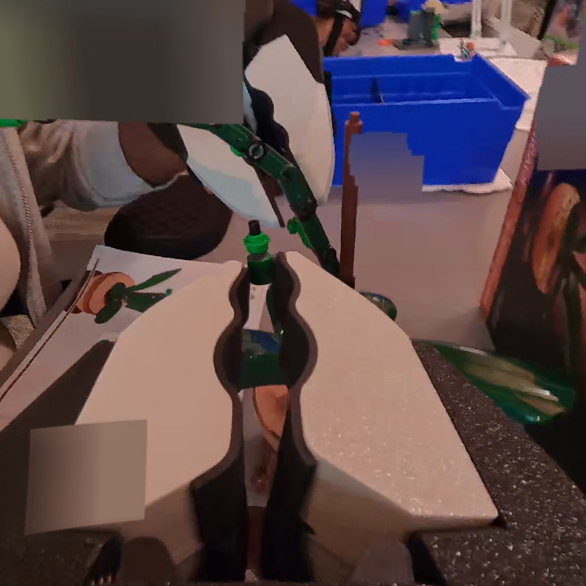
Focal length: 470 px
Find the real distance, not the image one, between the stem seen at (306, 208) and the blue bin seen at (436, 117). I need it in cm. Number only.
41.7
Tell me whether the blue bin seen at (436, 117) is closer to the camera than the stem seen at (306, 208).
no
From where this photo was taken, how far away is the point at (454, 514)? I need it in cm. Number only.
6.5
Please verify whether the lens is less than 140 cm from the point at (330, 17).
yes
